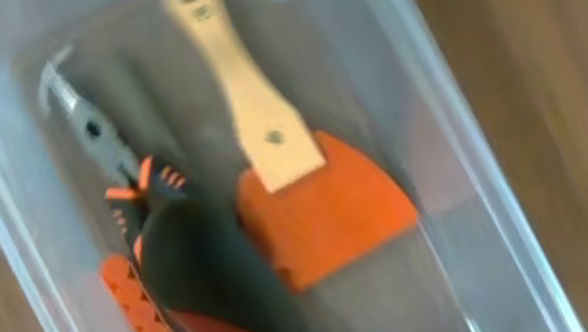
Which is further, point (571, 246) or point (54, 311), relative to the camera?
point (571, 246)

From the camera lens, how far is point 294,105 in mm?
356

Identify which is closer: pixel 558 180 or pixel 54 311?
pixel 54 311

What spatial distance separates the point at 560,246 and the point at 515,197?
3.9cm

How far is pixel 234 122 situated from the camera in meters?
0.347

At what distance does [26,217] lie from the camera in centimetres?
32.8

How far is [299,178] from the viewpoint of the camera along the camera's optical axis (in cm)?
34.0

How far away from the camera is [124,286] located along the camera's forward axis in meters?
0.315

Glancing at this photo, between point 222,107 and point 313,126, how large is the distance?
2.05 inches

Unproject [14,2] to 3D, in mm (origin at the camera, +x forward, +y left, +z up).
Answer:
(296, 132, 77)

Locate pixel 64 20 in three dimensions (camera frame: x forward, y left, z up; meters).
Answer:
(0.342, 0.125, 0.079)

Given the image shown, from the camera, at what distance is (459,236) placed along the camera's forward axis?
0.358 metres

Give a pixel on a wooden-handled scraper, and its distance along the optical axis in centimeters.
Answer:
(253,95), 34.0 centimeters

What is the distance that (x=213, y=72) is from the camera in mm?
354

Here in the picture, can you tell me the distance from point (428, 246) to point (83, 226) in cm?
19.2

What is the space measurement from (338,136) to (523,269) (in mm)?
132

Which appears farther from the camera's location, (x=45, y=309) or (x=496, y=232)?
(x=496, y=232)

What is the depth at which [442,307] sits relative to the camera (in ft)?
1.154
